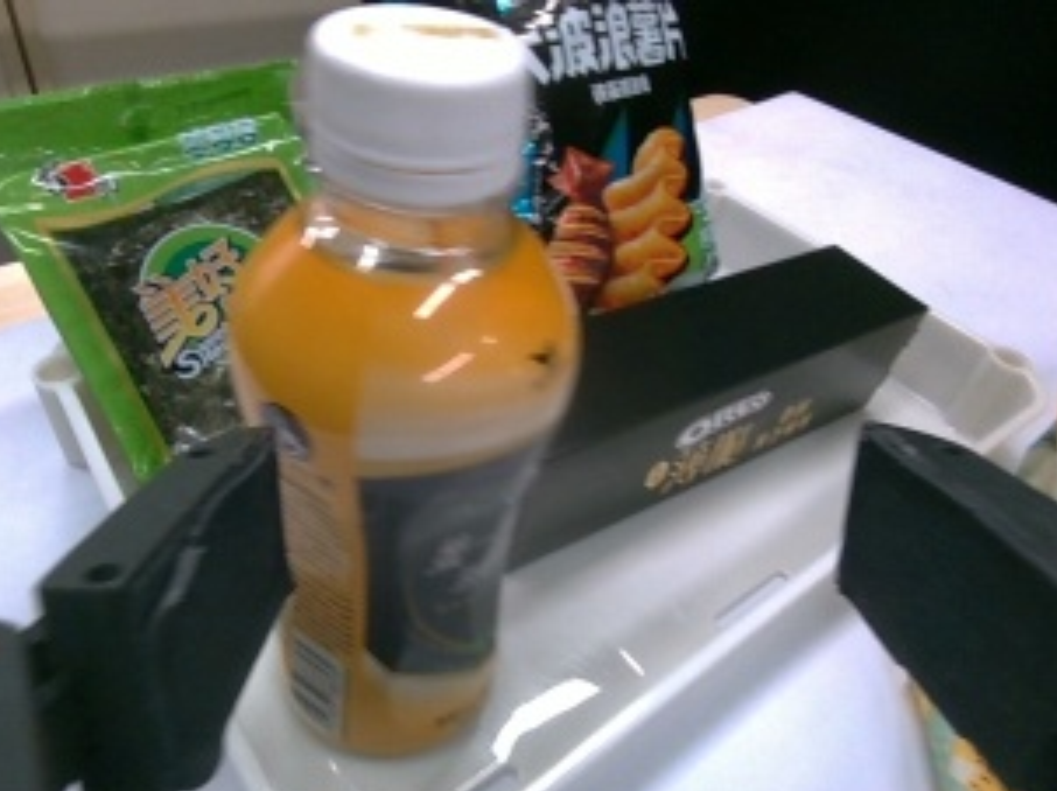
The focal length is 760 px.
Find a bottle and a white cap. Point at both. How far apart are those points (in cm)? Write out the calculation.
Bottle: at (404, 337), depth: about 11.1 cm
White cap: at (414, 78), depth: about 9.5 cm
Gap in the image plane: about 3.1 cm
Depth gap = 11.1 - 9.5 = 1.6 cm
Total distance = sqrt(gap in the image plane^2 + depth gap^2) = sqrt(3.1^2 + 1.6^2) = 3.5 cm
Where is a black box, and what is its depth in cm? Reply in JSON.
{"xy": [733, 362], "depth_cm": 24.5}
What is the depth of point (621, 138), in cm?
27.5
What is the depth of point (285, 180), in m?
0.27
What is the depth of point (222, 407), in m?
0.24
